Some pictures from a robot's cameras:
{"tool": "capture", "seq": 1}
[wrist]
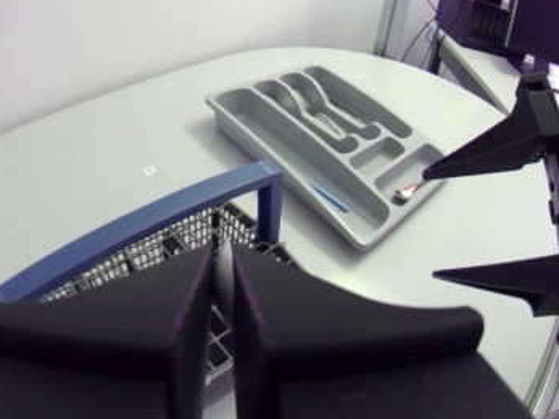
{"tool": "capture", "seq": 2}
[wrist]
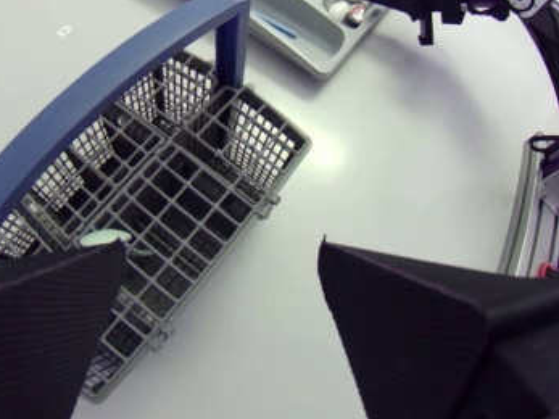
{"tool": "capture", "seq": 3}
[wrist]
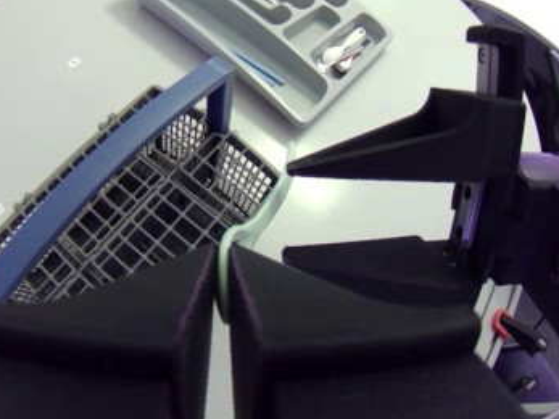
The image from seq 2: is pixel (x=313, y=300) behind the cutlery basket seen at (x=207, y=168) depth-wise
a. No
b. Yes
b.
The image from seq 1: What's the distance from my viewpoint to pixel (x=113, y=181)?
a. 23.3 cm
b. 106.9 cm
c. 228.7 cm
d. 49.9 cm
d.
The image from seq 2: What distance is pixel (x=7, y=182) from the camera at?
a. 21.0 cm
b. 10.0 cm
b.
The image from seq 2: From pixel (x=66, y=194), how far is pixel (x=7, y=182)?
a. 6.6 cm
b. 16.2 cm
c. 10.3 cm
c.
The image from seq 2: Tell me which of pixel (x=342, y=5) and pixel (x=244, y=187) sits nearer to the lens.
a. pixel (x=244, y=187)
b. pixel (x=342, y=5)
a.
